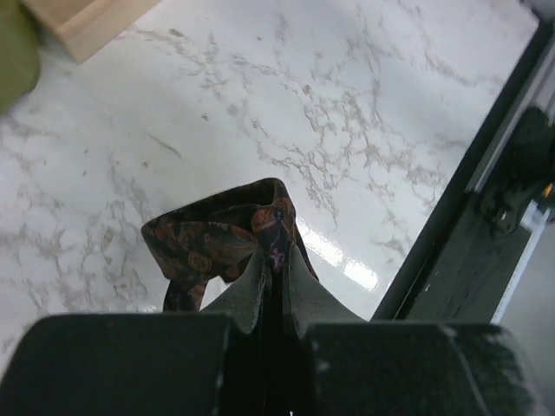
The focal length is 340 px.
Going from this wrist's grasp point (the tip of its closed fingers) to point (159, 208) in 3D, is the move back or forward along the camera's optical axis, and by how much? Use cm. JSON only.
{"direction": "forward", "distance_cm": 21.1}

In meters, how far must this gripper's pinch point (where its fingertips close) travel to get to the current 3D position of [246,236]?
0.018

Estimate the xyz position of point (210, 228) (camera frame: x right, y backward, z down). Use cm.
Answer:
(-3.6, -17.2, 1.0)

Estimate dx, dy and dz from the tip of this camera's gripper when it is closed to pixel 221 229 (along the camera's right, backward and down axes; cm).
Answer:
(-2.8, -1.7, -0.9)

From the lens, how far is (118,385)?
0.030 meters

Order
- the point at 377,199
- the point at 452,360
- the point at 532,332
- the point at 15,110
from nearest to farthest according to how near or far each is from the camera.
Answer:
1. the point at 452,360
2. the point at 15,110
3. the point at 377,199
4. the point at 532,332

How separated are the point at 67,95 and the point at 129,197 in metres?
0.121

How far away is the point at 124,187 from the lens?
0.353 meters

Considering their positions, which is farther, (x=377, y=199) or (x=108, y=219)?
(x=377, y=199)

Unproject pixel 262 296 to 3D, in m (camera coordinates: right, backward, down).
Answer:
(-0.005, -0.090, 0.023)

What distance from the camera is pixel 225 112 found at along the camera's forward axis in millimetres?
388

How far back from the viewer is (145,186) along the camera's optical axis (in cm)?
35.9

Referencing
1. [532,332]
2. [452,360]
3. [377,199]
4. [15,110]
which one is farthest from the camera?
[532,332]

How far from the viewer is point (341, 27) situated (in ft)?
1.434

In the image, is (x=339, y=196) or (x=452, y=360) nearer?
(x=452, y=360)

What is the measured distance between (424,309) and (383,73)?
31.3cm

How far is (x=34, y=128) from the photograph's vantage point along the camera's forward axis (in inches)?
13.22

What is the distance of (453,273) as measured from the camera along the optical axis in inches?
17.64

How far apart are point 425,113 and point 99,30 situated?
0.400m

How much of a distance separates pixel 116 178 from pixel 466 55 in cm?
49.7

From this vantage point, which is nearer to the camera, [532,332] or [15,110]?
[15,110]

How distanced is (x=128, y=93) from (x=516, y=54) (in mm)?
555

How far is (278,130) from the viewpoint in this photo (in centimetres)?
40.3

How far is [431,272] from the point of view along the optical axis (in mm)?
441

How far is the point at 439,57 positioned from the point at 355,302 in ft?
1.177

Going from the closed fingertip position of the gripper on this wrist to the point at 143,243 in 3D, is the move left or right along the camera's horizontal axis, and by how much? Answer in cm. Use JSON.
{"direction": "left", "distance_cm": 14.3}

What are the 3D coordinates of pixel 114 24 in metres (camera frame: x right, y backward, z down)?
(-0.173, -0.348, -0.191)
